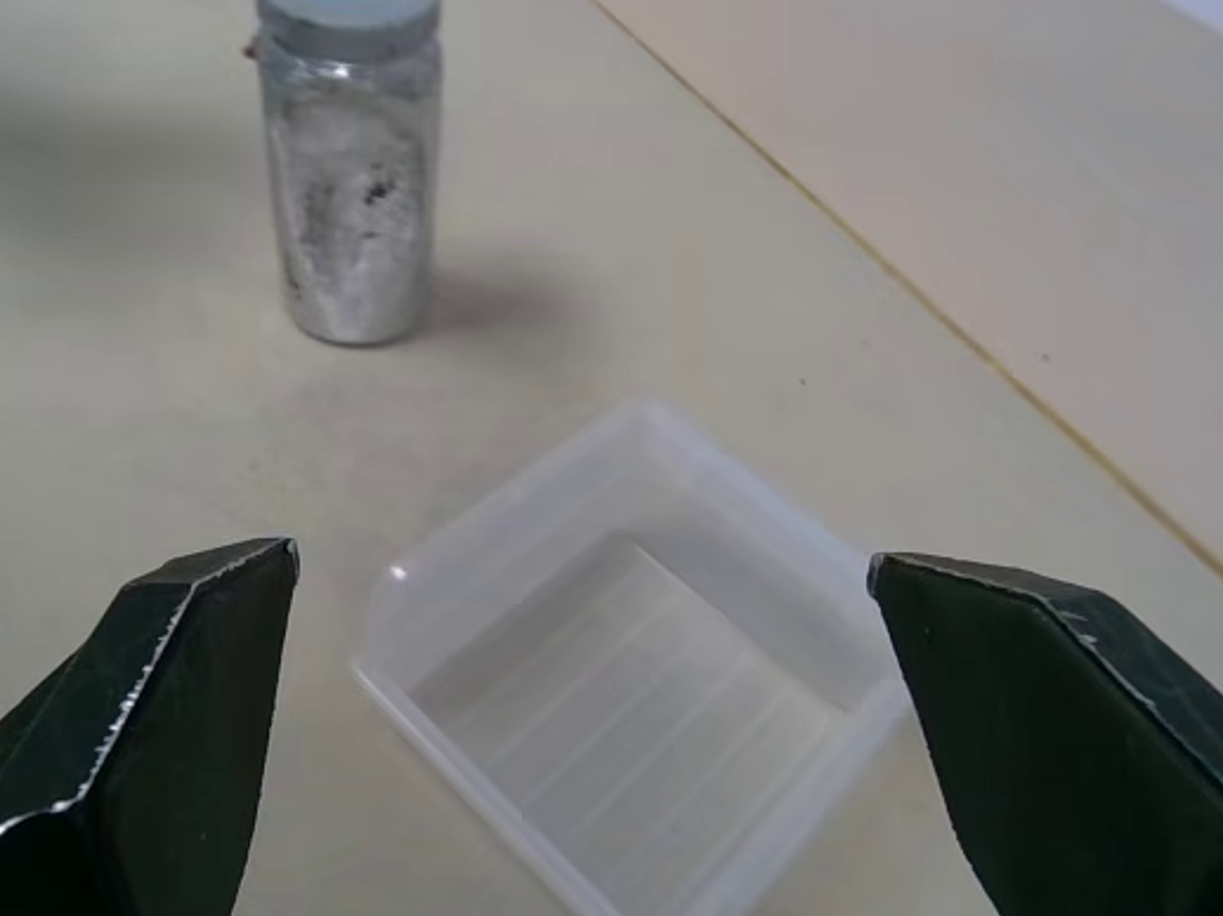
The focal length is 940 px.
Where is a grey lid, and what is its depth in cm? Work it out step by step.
Position in the image: (336, 1)
Edges: (258, 3), (437, 3)
Size in pixels = 437 − 258 = 179 px
Real size ≈ 4.7 cm
Depth = focal length × real size ÷ size in pixels = 940 × 4.7 ÷ 179 = 24.7 cm
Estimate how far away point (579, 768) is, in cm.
22.7
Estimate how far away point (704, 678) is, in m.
0.25
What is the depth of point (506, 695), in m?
0.24
